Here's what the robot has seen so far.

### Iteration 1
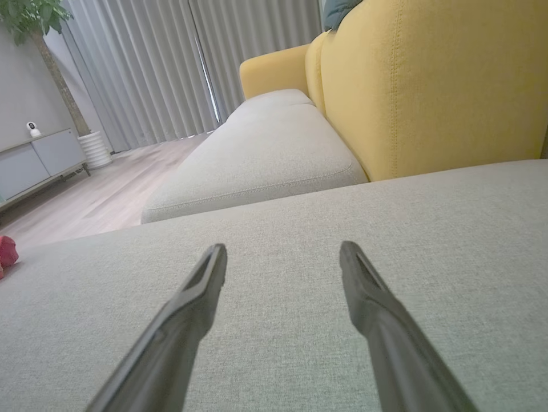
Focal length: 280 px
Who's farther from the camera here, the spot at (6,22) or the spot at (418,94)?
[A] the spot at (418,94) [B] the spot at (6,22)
B
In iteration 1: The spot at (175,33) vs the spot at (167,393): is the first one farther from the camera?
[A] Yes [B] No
A

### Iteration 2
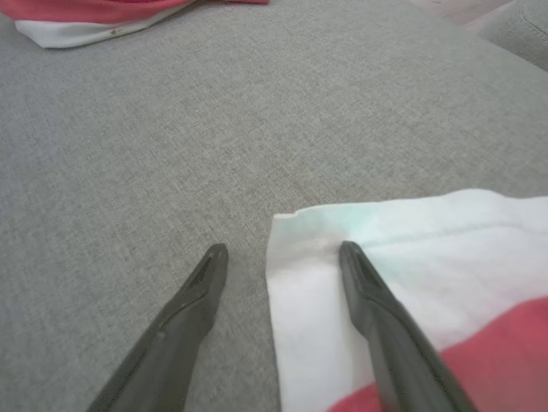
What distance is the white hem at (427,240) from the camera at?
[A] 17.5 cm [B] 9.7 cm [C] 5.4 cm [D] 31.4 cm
B

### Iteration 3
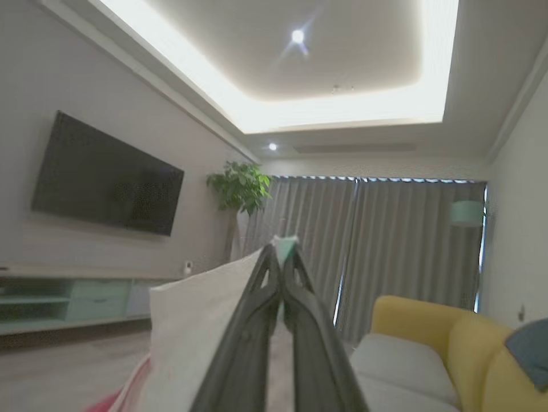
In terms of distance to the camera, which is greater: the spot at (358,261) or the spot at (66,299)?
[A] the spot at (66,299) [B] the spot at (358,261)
B
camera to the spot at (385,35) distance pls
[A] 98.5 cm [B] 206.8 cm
B
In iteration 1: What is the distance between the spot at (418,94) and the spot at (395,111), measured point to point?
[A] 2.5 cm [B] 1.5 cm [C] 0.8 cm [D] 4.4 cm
D
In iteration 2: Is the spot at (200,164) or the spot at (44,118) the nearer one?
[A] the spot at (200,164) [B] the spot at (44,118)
A
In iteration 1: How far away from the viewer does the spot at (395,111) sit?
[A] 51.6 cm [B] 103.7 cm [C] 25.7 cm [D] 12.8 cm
A
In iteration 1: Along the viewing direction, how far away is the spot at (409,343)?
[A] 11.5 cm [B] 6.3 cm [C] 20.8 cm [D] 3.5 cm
B
